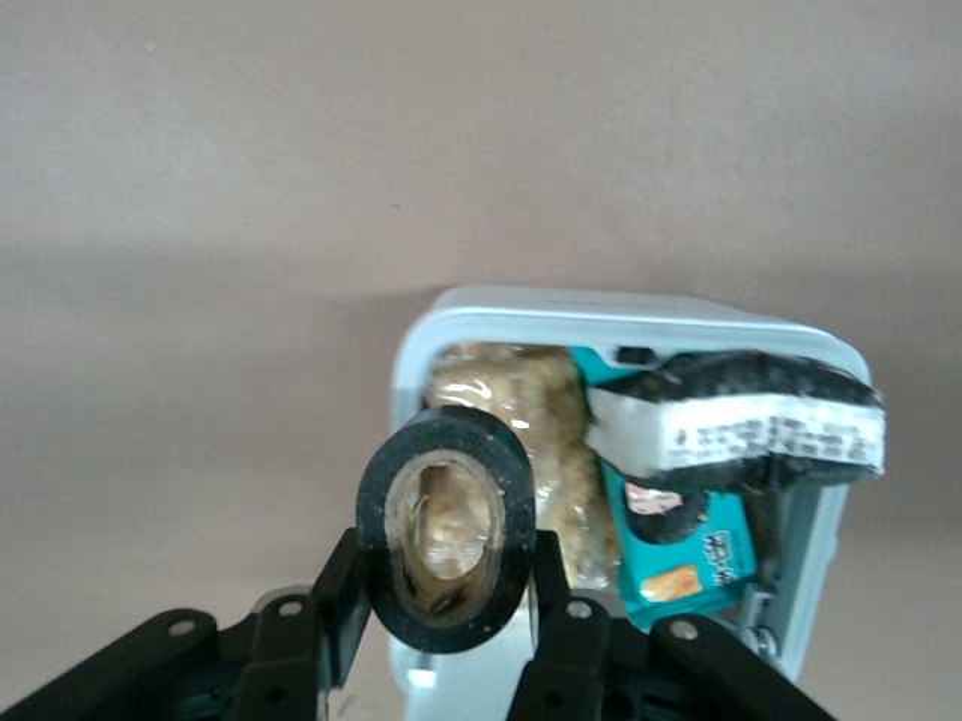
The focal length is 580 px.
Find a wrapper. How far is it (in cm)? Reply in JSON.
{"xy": [752, 394], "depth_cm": 17.5}
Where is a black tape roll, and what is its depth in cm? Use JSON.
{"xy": [447, 529], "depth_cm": 17.8}
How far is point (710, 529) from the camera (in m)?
0.222
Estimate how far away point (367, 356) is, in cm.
30.1
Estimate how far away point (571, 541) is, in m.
0.235
